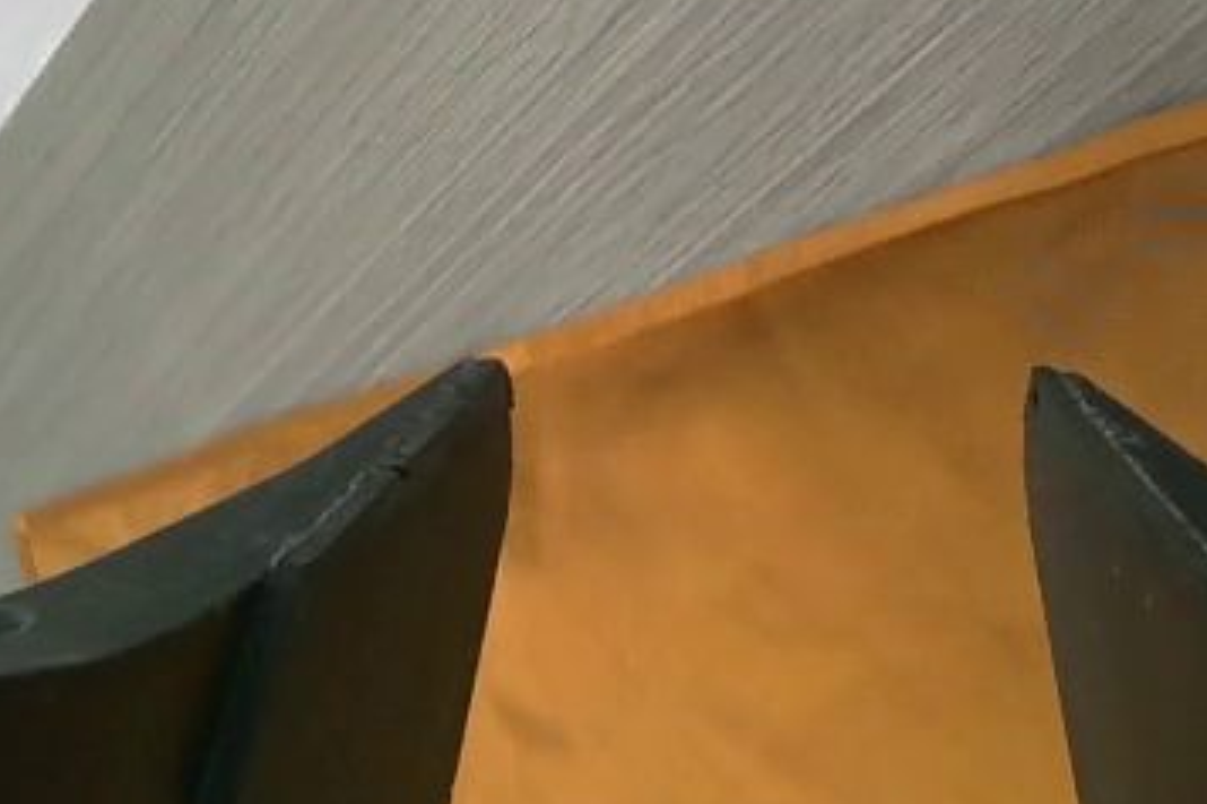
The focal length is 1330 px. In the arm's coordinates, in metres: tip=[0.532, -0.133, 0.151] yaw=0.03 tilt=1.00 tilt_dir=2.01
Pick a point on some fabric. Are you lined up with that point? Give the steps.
Fabric: at (767, 792)
Going straight down, the gripper lands at: (1122, 340)
Gap right in the picture ≈ -0.084 m
Gap up in the picture ≈ -0.109 m
Picture right, in the arm's axes = (cos(yaw), sin(yaw)) = (cos(0.03), sin(0.03)) = (1.000, 0.030)
Picture up, in the arm's axes = (-sin(yaw), cos(yaw)) = (-0.030, 1.000)
Move = gap right · picture right + gap up · picture up = -0.084 · (1.000, 0.030) + (-0.109) · (-0.030, 1.000) = (-0.081, -0.112) m
Target = tip + move = (0.532, -0.133) + (-0.081, -0.112) = (0.451, -0.245) m
Distance to move = √((-0.081)² + (-0.112)²) = 0.138 m
Lined up (within 0.02 m)? 0.138 ≥ 0.02, so no
